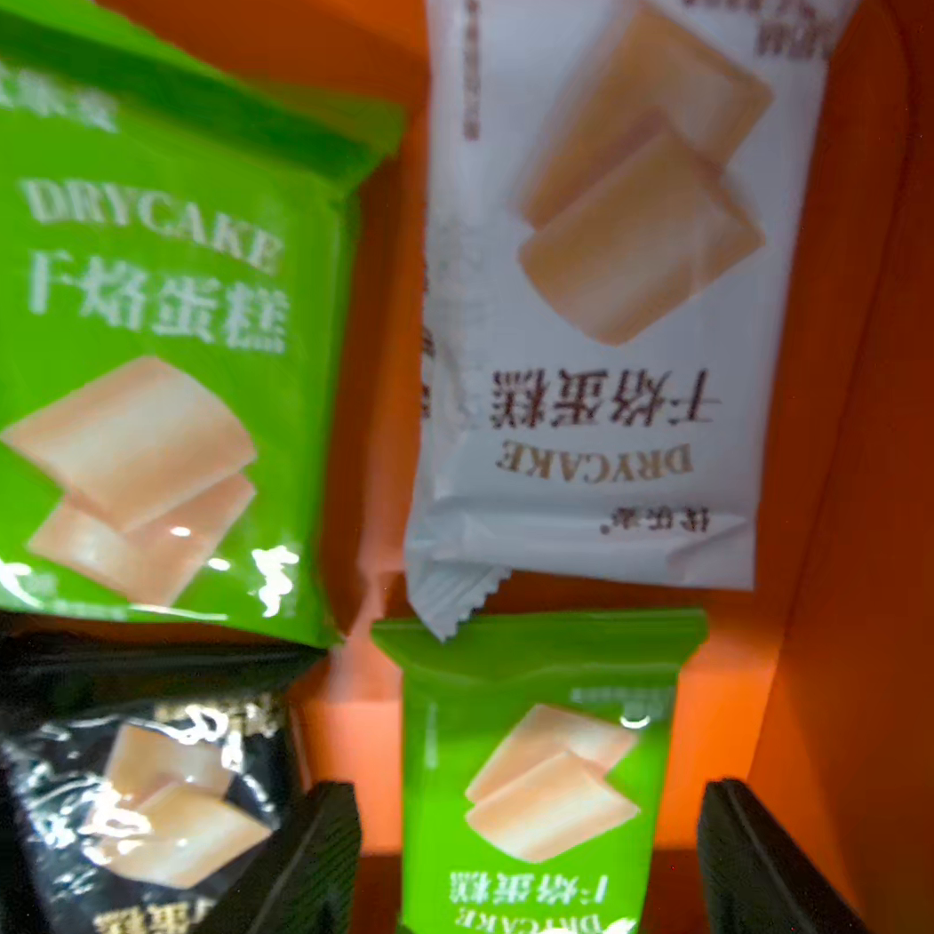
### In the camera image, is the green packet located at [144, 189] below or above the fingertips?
above

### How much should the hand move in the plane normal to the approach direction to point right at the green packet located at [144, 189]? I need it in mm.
left: 48, up: 86

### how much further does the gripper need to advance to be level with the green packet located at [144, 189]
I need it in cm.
1.5

